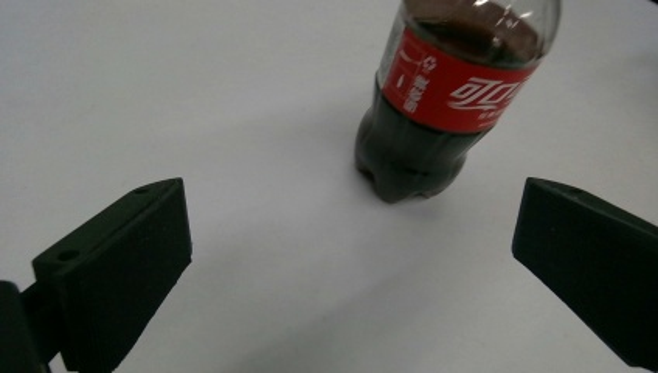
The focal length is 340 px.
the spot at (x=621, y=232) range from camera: 7 cm
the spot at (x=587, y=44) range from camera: 38 cm
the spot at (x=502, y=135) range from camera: 26 cm
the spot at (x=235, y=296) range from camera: 15 cm
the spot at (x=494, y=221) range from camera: 21 cm
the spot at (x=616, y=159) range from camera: 27 cm
